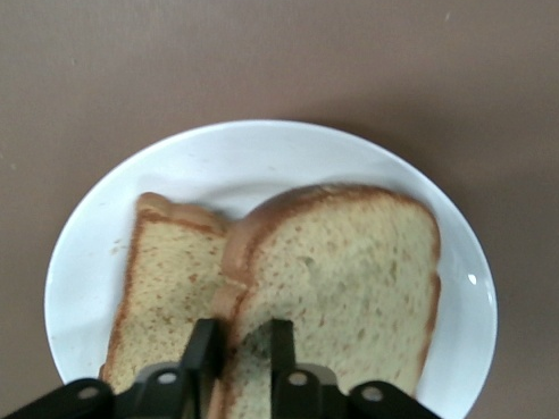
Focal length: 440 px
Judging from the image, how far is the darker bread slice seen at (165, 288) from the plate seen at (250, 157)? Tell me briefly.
Approximately 3 inches.

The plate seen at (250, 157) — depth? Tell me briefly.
I'd estimate 8 inches.

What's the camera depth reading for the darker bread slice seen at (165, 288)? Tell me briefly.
It's 8 inches away.

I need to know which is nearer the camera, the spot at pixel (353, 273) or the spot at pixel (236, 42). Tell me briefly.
The nearer one is the spot at pixel (353, 273).

